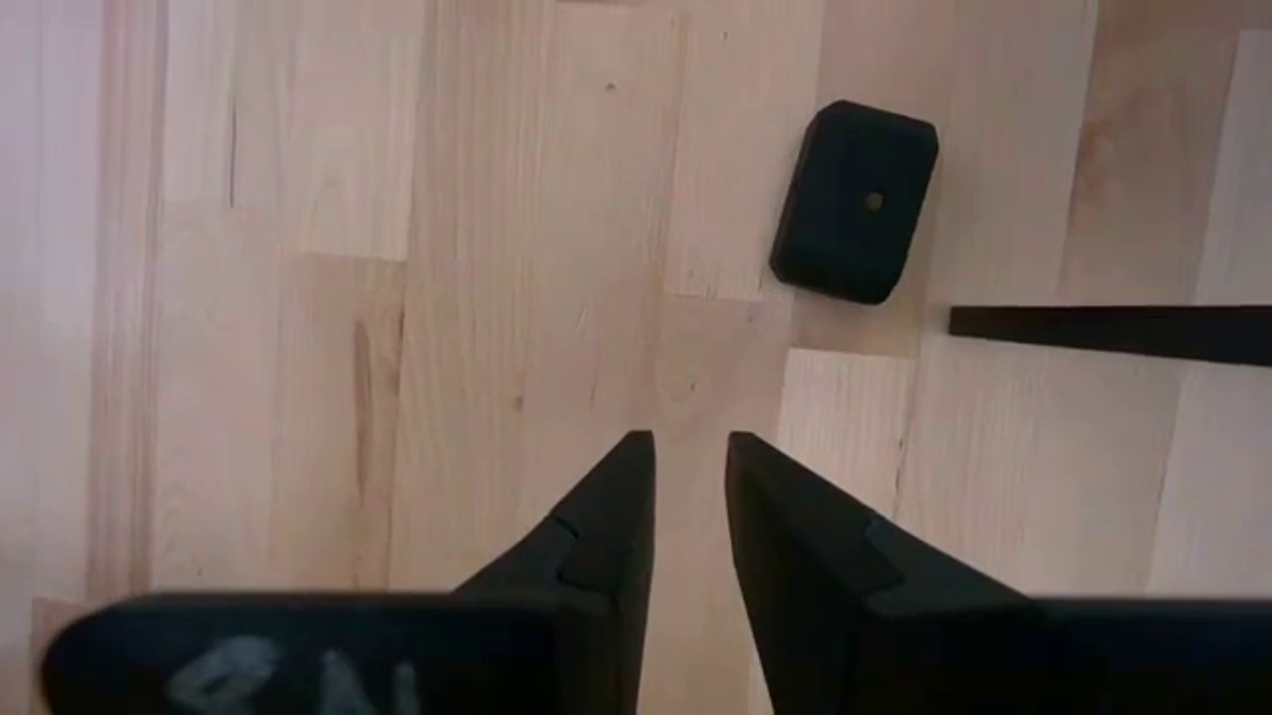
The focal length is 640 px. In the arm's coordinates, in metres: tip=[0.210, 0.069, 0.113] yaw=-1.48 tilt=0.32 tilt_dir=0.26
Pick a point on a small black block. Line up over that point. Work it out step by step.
Small black block: pixel (855, 199)
Spot straight below the gripper: (681, 391)
Gap right in the picture ≈ 0.056 m
Gap up in the picture ≈ 0.065 m
Picture right, in the arm's axes = (cos(yaw), sin(yaw)) = (cos(-1.48), sin(-1.48)) = (0.091, -0.996)
Picture up, in the arm's axes = (-sin(yaw), cos(yaw)) = (0.996, 0.091)
Move = gap right * picture right + gap up * picture up = 0.056 * (0.091, -0.996) + 0.065 * (0.996, 0.091) = (0.070, -0.050) m
Target = tip + move = (0.210, 0.069) + (0.070, -0.050) = (0.280, 0.019) m
Distance to move = sqrt(0.070^2 + (-0.050)^2) = 0.086 m
Lined up to begin with (within 0.02 m)? 0.086 >= 0.02, so no
